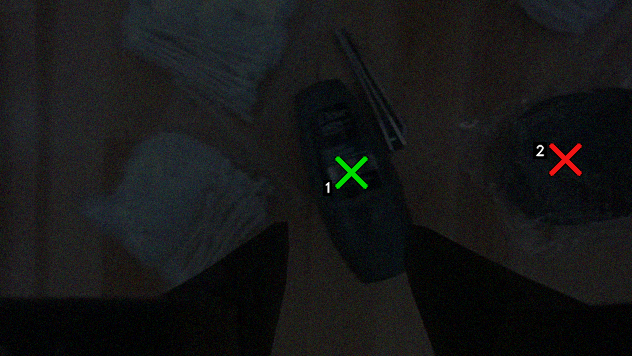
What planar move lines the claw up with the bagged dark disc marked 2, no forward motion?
Right by 131 millimetres, up by 2 millimetres.
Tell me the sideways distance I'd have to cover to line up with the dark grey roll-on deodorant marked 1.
Right by 6 millimetres.
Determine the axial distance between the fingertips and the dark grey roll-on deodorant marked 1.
About 53 millimetres.
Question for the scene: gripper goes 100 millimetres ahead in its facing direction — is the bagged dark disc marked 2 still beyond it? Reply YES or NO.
NO.
